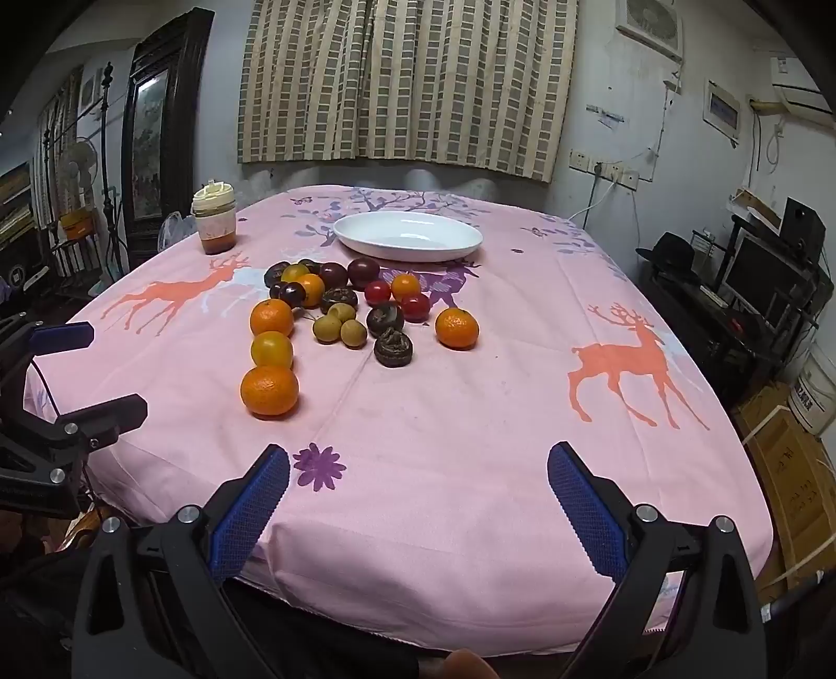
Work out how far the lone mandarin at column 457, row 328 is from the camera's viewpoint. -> 30.0 centimeters
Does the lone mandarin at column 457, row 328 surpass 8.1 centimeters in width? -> nope
